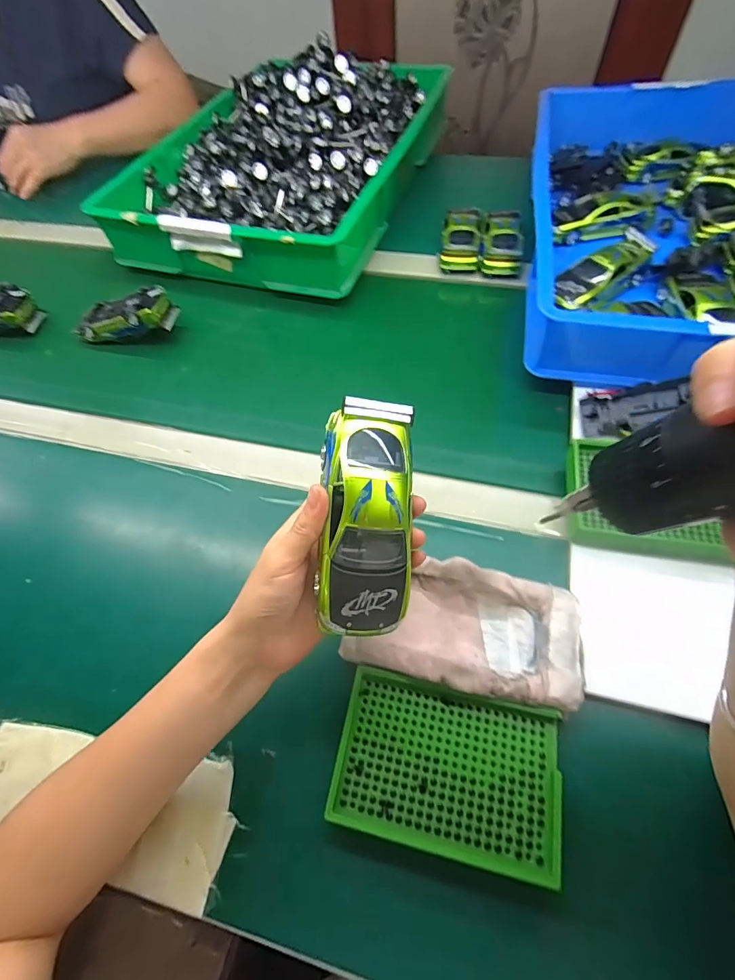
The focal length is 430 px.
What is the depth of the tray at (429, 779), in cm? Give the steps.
Opposite edges: (336, 752), (563, 806)
True size ≈ 15.2 cm
Size in the image = √((563 − 336)² + (806 − 752)²) = 233 px
Depth = focal length × true size / size in the image = 430 × 15.2 / 233 = 28.1 cm
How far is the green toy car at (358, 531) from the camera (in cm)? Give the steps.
Opposite edges: (371, 400), (361, 637)
True size ≈ 13.5 cm
Size in the image = √((371 − 361)² + (637 − 400)²) = 237 px
Depth = focal length × true size / size in the image = 430 × 13.5 / 237 = 24.5 cm
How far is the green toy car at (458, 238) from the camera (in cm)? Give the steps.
Opposite edges: (463, 210), (457, 274)
True size ≈ 8.5 cm
Size in the image = √((463 − 457)² + (274 − 210)²) = 64 px
Depth = focal length × true size / size in the image = 430 × 8.5 / 64 = 57.1 cm
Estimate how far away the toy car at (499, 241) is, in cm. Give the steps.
Opposite edges: (503, 211), (500, 278)
True size ≈ 8.7 cm
Size in the image = √((503 − 500)² + (278 − 211)²) = 67 px
Depth = focal length × true size / size in the image = 430 × 8.7 / 67 = 55.8 cm
